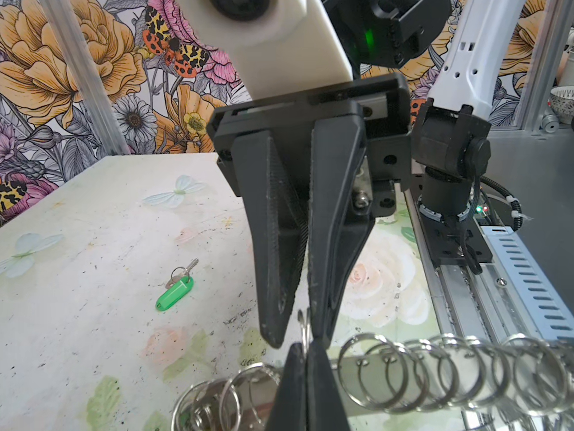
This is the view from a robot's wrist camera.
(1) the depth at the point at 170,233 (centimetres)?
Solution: 49.3
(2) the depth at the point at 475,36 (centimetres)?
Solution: 31.0
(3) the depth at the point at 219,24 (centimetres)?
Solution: 9.8
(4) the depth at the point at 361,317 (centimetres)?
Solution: 32.6
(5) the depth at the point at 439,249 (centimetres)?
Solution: 37.2
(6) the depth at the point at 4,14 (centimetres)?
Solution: 58.8
